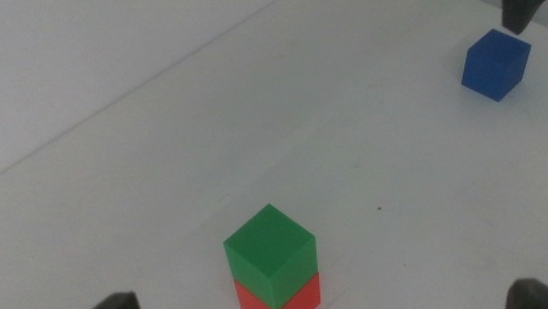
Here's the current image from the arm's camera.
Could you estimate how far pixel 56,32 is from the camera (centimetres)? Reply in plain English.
The scene depth at pixel 56,32 is 65 centimetres.
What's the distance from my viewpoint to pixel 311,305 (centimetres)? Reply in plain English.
The distance from the camera to pixel 311,305 comes out to 52 centimetres.
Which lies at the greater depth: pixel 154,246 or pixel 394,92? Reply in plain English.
Between pixel 394,92 and pixel 154,246, the one that lies farther from the camera is pixel 394,92.
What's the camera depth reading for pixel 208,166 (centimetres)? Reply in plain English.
The distance from the camera to pixel 208,166 is 69 centimetres.
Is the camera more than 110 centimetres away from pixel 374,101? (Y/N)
N
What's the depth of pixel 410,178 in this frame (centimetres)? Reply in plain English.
The range from the camera to pixel 410,178 is 62 centimetres.
